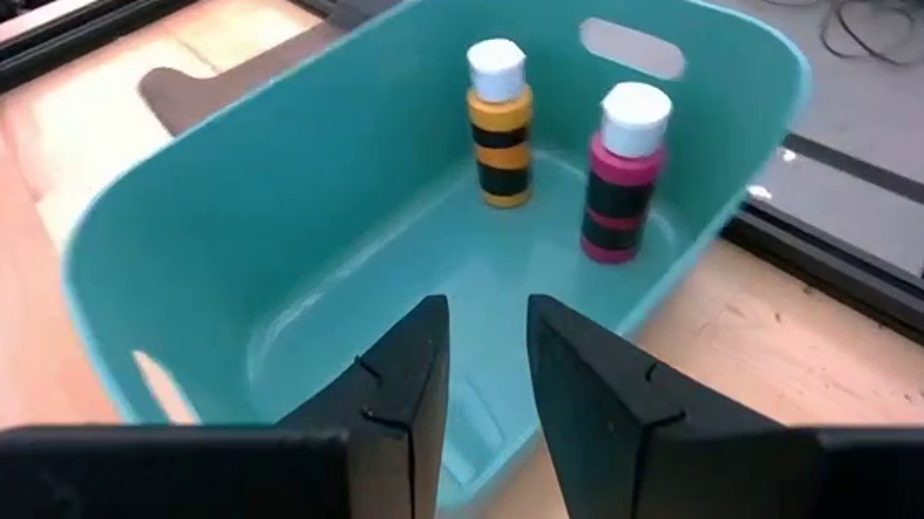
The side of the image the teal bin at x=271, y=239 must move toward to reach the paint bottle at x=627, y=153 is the right.
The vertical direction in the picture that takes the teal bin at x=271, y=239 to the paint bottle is up.
